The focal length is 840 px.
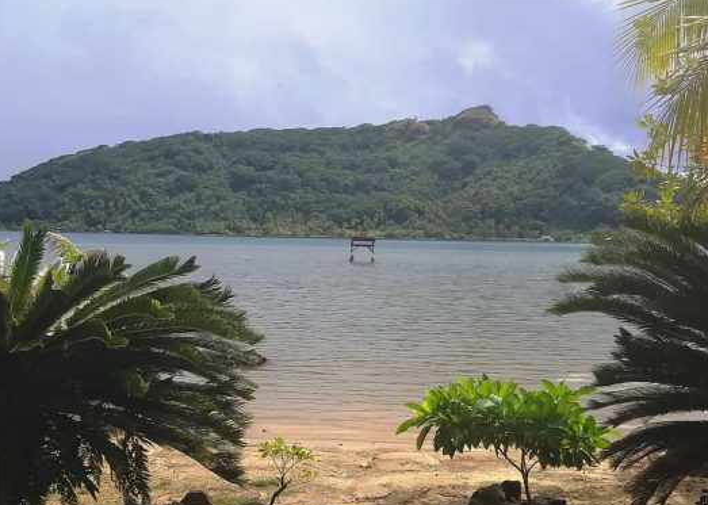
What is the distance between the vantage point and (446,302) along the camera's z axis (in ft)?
115

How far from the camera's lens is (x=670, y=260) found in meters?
5.56

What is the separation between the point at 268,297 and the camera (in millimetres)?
35715

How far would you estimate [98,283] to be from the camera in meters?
5.13

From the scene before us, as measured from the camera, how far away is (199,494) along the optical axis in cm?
659

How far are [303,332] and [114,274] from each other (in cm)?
1832

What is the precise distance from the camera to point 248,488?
796cm

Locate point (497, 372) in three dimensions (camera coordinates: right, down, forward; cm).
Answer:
(296, 249, 1738)

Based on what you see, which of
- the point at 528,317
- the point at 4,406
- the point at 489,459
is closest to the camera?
the point at 4,406

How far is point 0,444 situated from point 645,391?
412 centimetres

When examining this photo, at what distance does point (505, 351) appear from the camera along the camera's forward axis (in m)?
20.6

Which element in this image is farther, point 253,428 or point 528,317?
point 528,317

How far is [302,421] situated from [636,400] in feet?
24.0

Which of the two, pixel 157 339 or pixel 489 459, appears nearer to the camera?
pixel 157 339

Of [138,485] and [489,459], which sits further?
[489,459]

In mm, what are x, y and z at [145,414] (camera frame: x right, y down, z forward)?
(-1302, 1013, 5285)

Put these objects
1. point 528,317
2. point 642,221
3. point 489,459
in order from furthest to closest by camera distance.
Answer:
1. point 528,317
2. point 489,459
3. point 642,221

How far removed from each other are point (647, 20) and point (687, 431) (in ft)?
13.3

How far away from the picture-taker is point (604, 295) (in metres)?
5.97

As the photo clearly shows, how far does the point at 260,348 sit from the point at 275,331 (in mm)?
3766

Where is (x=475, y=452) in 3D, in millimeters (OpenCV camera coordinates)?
(1428, 2346, 9896)

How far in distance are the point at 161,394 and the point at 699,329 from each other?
350cm

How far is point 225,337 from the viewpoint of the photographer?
18.3ft
